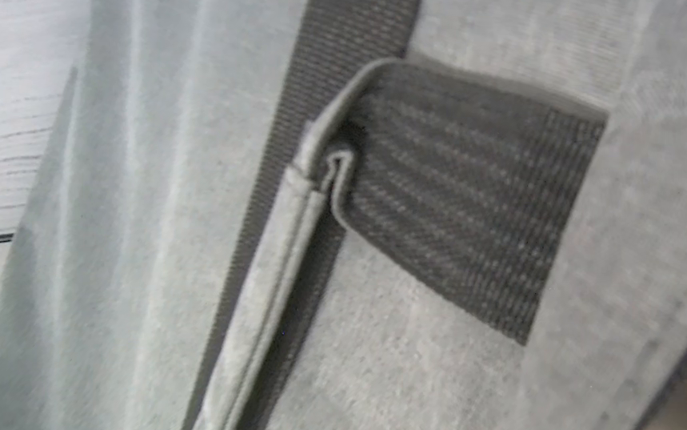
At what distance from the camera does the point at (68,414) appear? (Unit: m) Approximately 0.221 m
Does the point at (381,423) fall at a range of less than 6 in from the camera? Yes
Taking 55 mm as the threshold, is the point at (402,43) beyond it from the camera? Yes
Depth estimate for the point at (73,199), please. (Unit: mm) Approximately 234 mm
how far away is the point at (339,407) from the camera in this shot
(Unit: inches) Approximately 4.4 in
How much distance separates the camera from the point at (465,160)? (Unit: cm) Approximately 8.6 cm
